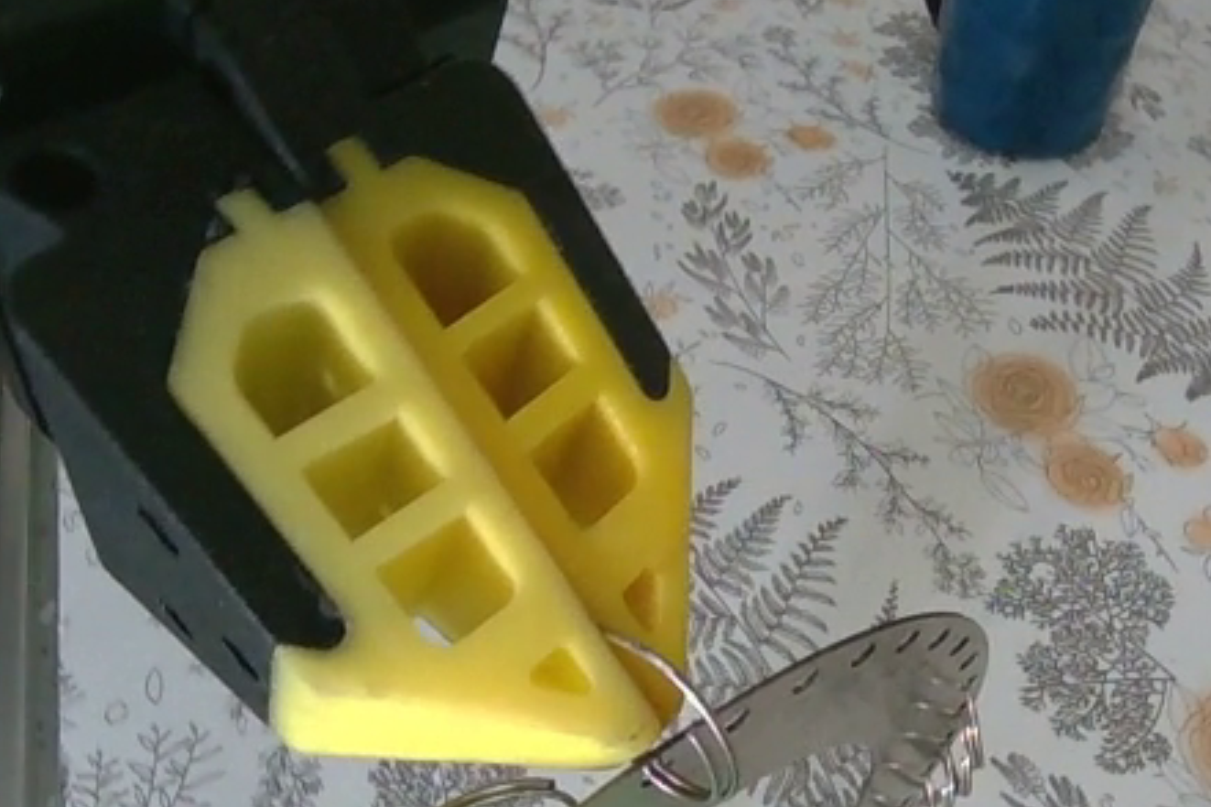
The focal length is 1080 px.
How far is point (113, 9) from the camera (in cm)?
8.9
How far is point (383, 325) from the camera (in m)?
0.096
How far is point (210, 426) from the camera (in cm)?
8.7
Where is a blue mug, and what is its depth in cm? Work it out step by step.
Position in the image: (1039, 9)
Endpoints: (937, 26), (1140, 26)
Span in the image = 1140 − 937 = 203 px
Actual span ≈ 8.5 cm
Depth = focal length × actual span / span in the image = 1080 × 8.5 / 203 = 45.2 cm
